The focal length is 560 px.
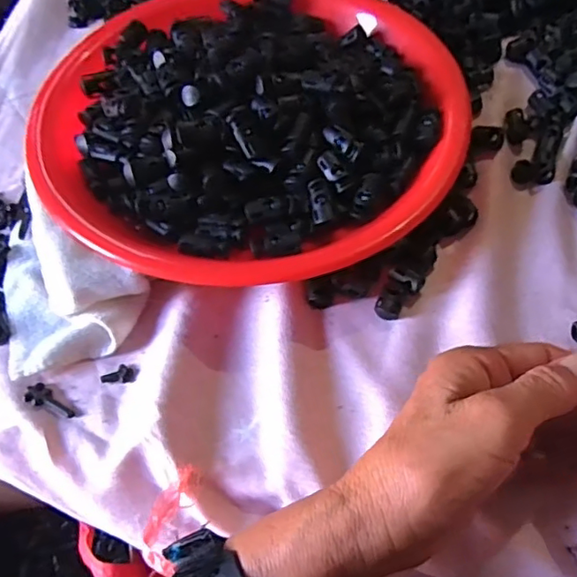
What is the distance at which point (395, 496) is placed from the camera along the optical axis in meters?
0.195

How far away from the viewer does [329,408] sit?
0.954ft

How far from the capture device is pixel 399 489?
0.640 ft

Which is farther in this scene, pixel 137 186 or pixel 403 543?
pixel 137 186

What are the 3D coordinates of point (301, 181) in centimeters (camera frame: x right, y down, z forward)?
(0.9, -5.9, 33.6)

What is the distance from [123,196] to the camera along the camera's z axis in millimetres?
334

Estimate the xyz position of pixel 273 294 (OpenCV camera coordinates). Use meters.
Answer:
(-0.008, 0.005, 0.322)

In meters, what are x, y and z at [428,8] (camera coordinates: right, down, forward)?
(0.101, -0.194, 0.422)

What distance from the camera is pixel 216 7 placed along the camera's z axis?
422mm

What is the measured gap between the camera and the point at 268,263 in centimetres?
31.9

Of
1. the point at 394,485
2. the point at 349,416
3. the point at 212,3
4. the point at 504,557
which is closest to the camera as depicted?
the point at 394,485

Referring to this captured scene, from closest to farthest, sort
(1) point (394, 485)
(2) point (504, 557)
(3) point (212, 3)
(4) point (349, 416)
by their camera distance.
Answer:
(1) point (394, 485), (2) point (504, 557), (4) point (349, 416), (3) point (212, 3)

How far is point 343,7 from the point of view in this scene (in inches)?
16.21

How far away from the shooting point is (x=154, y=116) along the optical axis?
13.93 inches

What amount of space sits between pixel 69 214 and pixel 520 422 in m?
0.259

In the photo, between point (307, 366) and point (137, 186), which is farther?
point (137, 186)

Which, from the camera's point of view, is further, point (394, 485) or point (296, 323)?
point (296, 323)

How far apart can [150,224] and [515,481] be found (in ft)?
0.784

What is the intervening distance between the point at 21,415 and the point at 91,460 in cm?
4.4

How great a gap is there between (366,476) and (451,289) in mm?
151

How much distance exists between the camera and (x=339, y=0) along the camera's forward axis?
41.4cm

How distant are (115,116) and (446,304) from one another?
0.226 m

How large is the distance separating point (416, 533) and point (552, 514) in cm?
9.9
